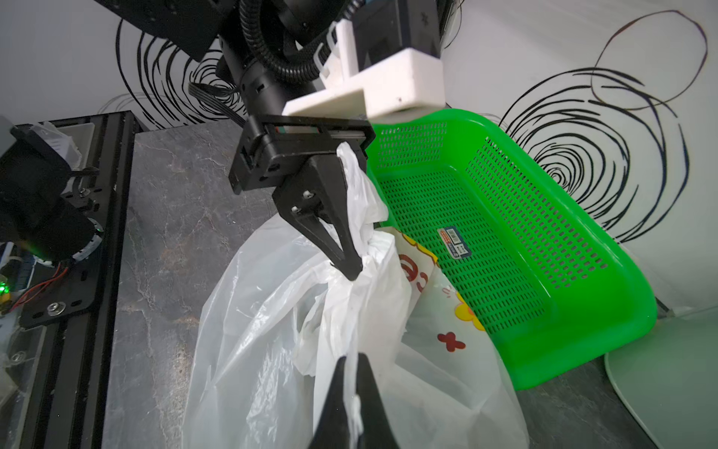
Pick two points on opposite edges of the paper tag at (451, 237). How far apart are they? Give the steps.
Actual size ≈ 5.4 cm
Endpoints: (445, 227), (463, 258)
Apparent size = √((463 − 445)² + (258 − 227)²) = 36 px
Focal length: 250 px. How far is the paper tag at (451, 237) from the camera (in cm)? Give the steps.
Distance = focal length × actual size ÷ apparent size = 250 × 5.4 ÷ 36 = 37.5 cm
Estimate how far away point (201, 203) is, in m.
0.407
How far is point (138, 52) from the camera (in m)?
0.465
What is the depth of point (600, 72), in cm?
40.9
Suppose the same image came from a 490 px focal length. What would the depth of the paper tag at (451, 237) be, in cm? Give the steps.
Distance = focal length × actual size ÷ apparent size = 490 × 5.4 ÷ 36 = 73.5 cm
